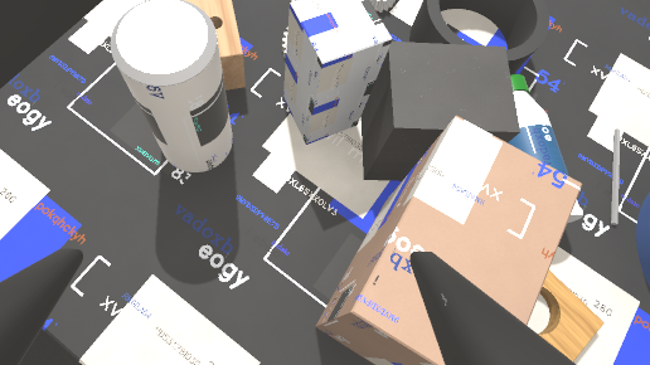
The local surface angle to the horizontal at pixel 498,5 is 90 deg.
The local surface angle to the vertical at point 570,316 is 90 deg.
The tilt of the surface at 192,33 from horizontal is 0 deg.
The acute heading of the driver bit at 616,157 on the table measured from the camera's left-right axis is 75 deg.
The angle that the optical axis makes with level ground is 70 deg.
